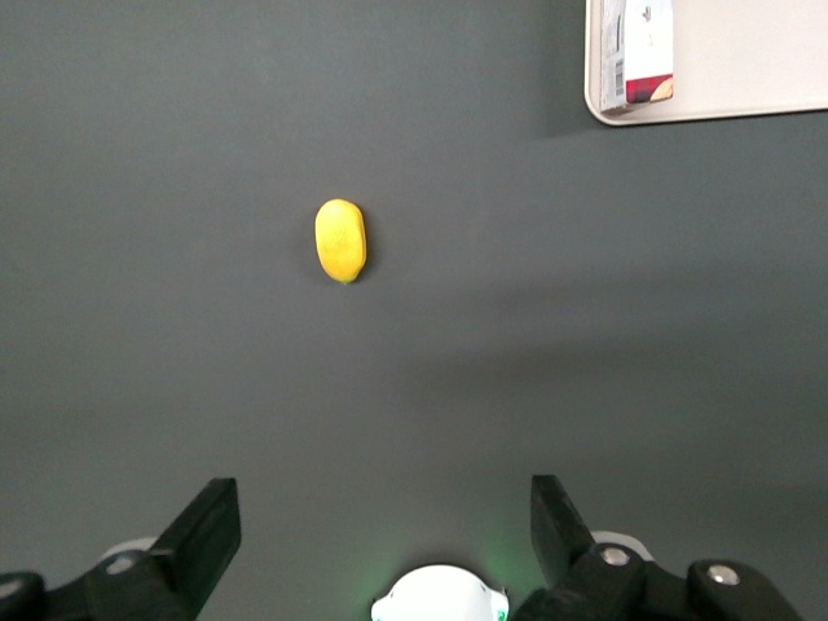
In relation to the lemon, is the tray @ (739,91) right or left in the image?
Answer:
right
Which way across the photo must the lemon be dragged so that it reaches the box @ (646,51)? Answer right or left.
Answer:
right
To get to the lemon, what vertical direction in the photo does the box @ (646,51) need to move in?
Answer:
down
Is the lemon more than 11 centimeters wide from edge to edge?
Answer:
No.
